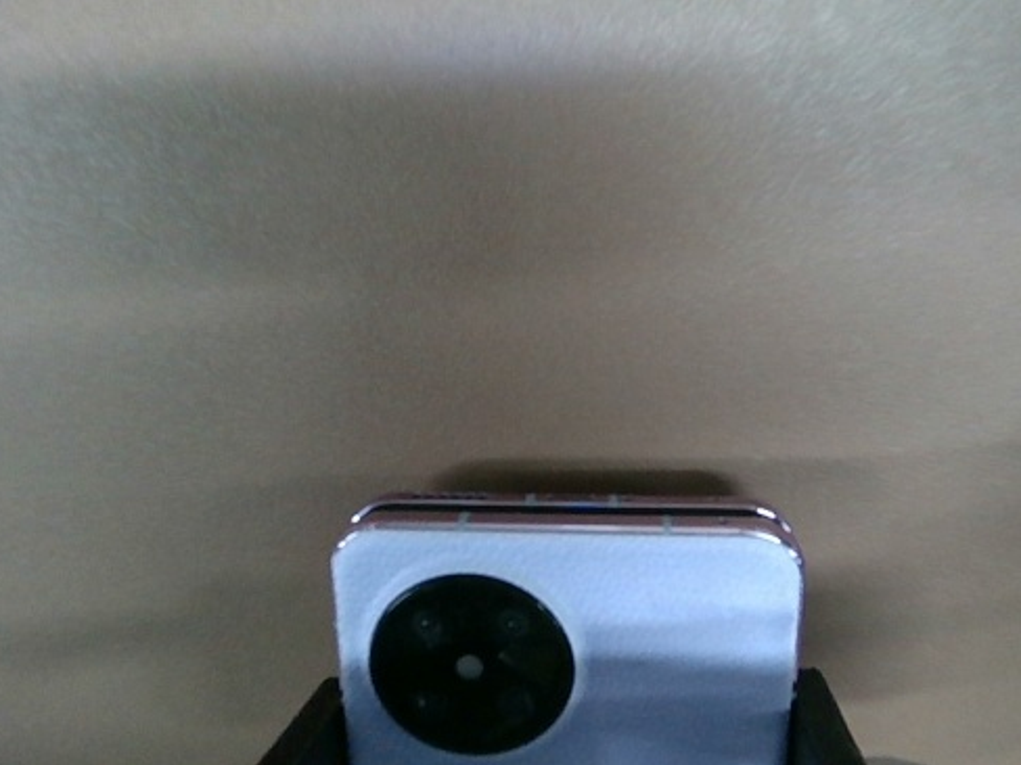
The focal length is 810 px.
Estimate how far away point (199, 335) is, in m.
0.134
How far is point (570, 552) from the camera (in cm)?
12.7
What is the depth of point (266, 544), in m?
0.148
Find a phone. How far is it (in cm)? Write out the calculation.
Location: (572, 665)
Edges: (344, 697), (791, 697)
Apparent size = 791 - 344 = 447 px
Actual size ~ 7.4 cm
Depth = focal length * actual size / apparent size = 810 * 7.4 / 447 = 13.4 cm
